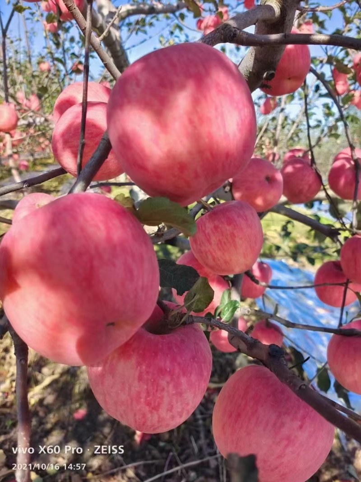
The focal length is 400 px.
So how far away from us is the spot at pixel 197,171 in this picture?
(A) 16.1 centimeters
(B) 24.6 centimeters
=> B
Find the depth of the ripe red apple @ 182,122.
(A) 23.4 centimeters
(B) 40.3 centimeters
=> A
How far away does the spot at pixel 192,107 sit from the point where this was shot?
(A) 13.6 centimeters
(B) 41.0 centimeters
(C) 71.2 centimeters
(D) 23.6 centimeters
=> D
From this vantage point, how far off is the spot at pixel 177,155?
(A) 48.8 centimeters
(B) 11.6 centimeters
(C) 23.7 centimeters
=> C
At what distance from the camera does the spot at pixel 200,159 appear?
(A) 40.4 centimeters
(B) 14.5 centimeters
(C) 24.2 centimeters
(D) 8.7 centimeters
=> C
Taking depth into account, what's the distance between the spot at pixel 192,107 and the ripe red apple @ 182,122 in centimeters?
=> 1.1 centimeters
